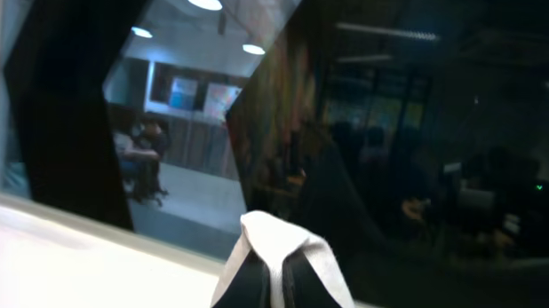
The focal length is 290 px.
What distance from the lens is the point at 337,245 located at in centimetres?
38.7

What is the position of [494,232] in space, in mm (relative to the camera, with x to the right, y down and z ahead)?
(266, 96, 344)

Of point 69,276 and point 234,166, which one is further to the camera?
point 69,276

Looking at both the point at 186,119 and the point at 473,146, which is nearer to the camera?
the point at 473,146

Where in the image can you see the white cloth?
[276,233]

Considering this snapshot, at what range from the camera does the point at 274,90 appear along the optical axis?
38.6cm

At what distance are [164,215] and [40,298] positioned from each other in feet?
0.80

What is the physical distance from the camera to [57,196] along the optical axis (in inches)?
18.68

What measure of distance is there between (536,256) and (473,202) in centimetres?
9.3

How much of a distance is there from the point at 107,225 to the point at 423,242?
18.30 inches

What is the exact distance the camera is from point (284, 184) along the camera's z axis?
1.291 ft

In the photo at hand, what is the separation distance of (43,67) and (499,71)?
64.8 cm

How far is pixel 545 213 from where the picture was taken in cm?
33.1

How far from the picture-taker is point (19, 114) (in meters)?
0.48

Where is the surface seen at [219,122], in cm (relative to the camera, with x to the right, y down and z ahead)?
(-7.6, -4.5, 40.5)

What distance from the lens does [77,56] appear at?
0.45m

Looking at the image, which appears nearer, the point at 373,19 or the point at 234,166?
the point at 373,19

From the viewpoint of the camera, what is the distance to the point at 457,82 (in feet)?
1.11
